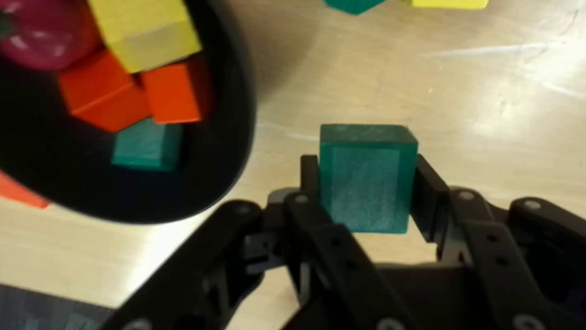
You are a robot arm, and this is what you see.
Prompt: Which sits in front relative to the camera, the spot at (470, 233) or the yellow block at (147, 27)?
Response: The spot at (470, 233).

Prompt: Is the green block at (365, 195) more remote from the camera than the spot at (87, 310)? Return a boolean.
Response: False

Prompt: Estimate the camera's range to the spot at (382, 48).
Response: Approx. 21.2cm.

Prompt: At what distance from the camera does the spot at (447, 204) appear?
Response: Approx. 12.4cm.

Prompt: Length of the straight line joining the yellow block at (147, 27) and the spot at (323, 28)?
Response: Approx. 9.4cm.

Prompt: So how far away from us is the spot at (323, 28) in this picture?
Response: Approx. 21.0cm.

